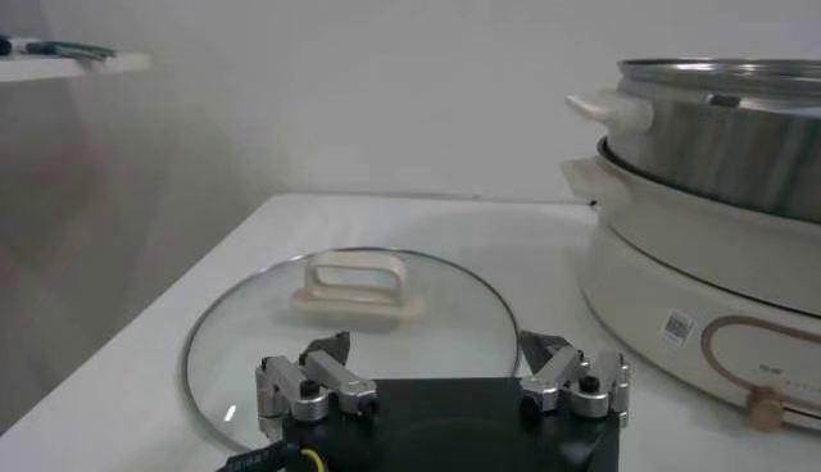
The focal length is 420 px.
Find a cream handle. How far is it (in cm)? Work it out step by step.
Position in the image: (620, 110)
Edge pixels: (575, 110), (653, 110)
Size in pixels = 653 - 575 = 78 px
Physical size ≈ 5.2 cm
Distance = focal length · physical size / size in pixels = 420 · 5.2 / 78 = 28.0 cm
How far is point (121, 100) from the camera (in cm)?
63.7
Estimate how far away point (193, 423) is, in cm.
28.4
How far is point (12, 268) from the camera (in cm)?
78.5
